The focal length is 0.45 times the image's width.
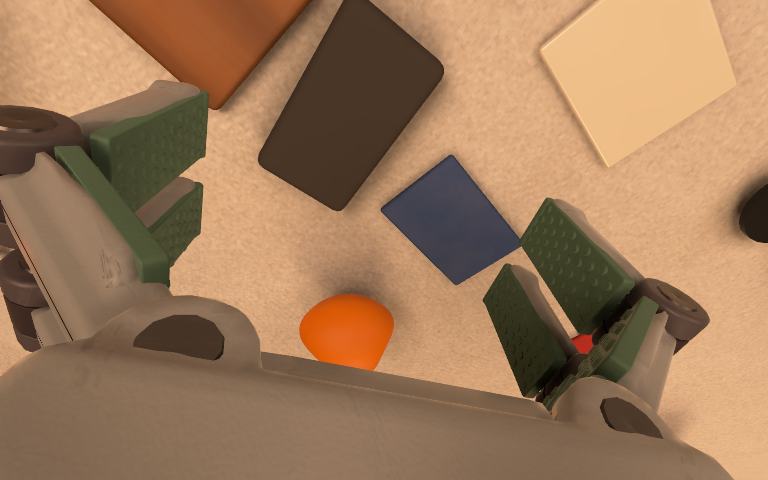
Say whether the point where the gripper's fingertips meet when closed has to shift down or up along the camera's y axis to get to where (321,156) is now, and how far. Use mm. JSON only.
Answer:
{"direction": "up", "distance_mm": 54}

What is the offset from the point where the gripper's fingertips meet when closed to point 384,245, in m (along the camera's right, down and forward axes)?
(0.005, 0.014, 0.224)

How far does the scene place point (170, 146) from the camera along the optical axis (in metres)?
0.090

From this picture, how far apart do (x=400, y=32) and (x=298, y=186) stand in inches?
5.23

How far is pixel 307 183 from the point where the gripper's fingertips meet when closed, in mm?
172

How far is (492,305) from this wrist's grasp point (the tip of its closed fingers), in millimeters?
61

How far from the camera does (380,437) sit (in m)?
0.034

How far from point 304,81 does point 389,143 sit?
0.072 m

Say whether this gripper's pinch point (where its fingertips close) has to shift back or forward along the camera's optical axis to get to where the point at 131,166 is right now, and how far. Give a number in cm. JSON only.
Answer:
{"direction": "back", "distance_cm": 5.3}

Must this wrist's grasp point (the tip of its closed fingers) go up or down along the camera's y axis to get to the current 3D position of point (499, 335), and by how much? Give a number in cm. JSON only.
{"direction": "down", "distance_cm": 4.5}

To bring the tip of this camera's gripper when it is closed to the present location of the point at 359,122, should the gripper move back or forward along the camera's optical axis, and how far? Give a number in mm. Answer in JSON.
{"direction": "forward", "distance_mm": 132}

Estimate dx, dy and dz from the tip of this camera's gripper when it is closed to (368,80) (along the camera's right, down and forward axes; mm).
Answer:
(-6, -99, 116)

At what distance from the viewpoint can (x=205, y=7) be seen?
9.24 inches

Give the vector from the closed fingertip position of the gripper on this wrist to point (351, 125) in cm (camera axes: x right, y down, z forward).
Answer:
(-1.9, -7.4, 13.3)

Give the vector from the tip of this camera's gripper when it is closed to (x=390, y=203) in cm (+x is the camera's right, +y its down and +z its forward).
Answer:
(1.0, -2.3, 19.3)

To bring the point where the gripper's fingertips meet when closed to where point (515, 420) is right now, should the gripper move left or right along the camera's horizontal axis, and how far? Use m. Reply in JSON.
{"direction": "right", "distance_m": 0.019}

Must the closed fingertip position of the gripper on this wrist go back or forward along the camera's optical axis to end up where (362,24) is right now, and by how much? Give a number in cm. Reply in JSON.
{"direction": "forward", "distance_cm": 9.8}

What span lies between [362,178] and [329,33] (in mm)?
101

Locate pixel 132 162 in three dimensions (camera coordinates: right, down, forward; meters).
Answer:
(-0.053, -0.016, 0.076)

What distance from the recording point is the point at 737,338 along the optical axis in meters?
0.427
